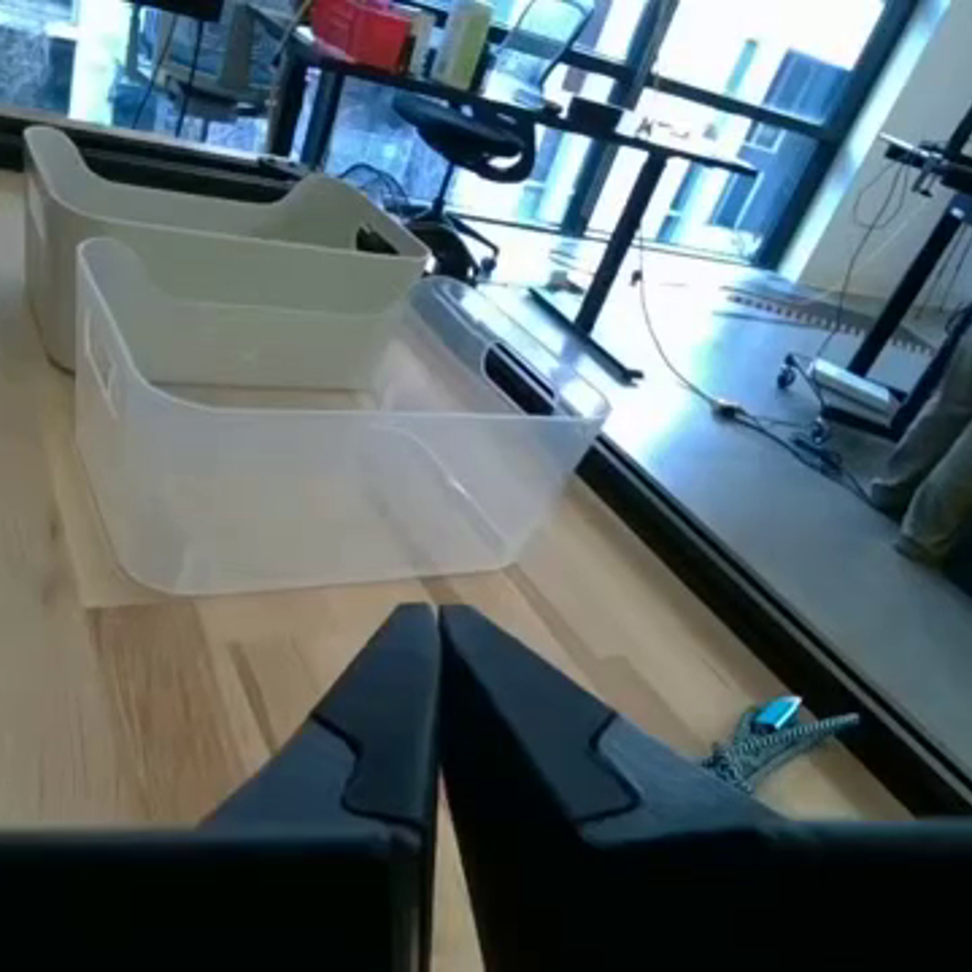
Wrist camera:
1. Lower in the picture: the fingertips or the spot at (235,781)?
The spot at (235,781)
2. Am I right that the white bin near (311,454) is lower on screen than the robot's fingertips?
No
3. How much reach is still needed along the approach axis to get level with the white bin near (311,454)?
About 17.8cm
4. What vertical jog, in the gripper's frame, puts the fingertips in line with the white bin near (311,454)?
Down 3.5cm
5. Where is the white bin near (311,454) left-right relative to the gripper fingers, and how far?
Left 2.7cm
